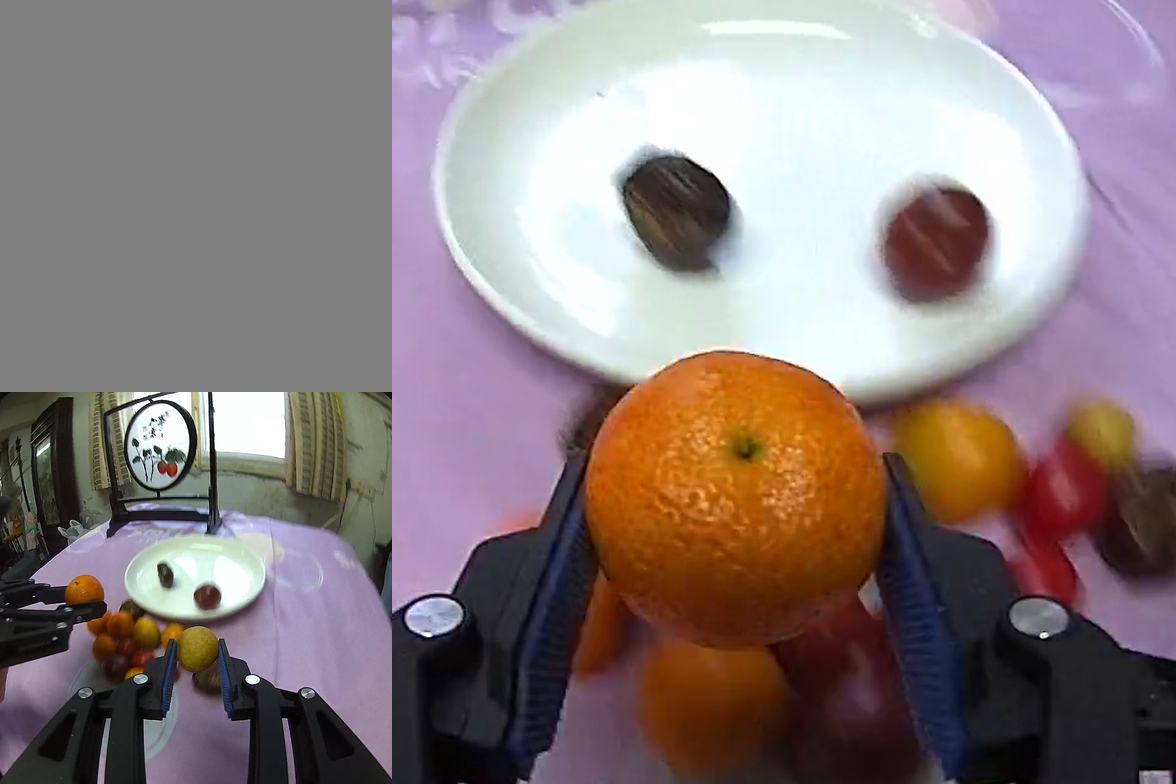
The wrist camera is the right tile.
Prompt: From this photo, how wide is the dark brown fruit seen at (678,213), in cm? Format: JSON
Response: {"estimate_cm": 4.2}

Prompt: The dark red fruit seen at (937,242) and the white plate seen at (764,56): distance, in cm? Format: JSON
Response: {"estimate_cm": 16.5}

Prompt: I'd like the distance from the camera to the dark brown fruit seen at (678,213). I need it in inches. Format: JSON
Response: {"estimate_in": 9.9}

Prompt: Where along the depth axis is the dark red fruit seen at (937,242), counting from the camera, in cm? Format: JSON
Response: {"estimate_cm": 24.3}

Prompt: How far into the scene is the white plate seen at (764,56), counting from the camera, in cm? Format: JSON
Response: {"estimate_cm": 36.4}

